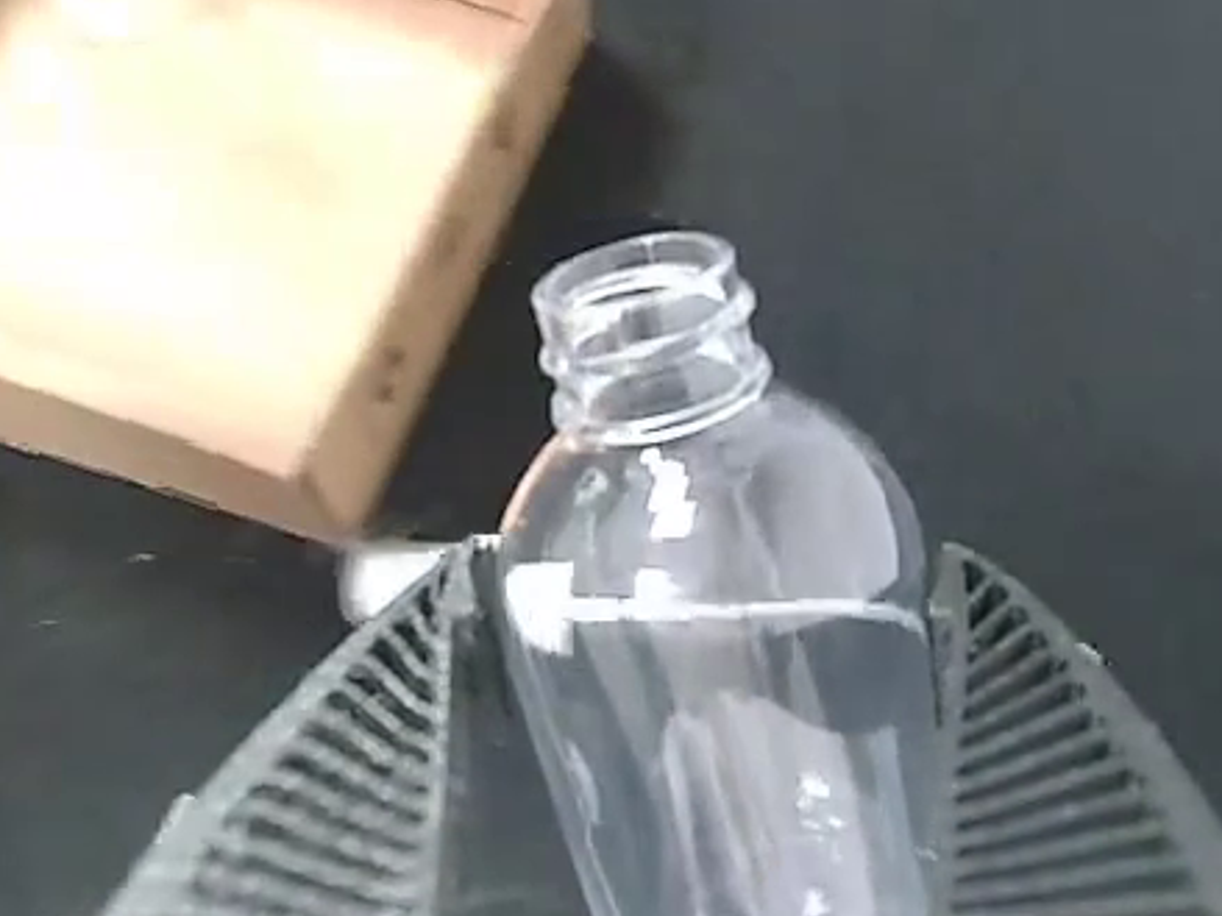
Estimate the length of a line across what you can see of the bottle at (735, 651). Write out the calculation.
Actual span ≈ 3.9 cm
Opposite edges: (512, 667), (925, 639)
Span in pixels = √((925 − 512)² + (667 − 639)²) = 414 px
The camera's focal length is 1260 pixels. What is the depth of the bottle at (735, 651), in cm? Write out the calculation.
Distance from the camera = focal length × actual span ÷ span in pixels = 1260 × 3.9 ÷ 414 = 11.9 cm
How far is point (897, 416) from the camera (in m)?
0.287
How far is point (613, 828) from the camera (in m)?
0.119
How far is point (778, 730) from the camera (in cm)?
11.4
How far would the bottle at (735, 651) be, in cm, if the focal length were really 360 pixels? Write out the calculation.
Distance from the camera = focal length × actual span ÷ span in pixels = 360 × 3.9 ÷ 414 = 3.4 cm
